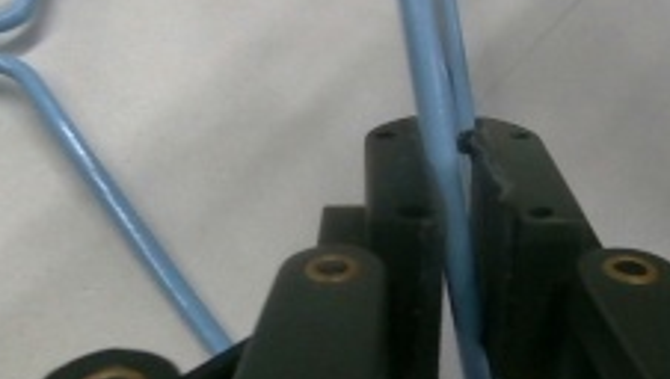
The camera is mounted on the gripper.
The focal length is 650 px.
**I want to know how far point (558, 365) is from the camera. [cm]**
8.5 cm

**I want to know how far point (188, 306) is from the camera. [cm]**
13.4 cm

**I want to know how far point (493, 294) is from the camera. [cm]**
9.1 cm

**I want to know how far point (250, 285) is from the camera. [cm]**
14.0 cm

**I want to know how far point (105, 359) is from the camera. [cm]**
6.8 cm

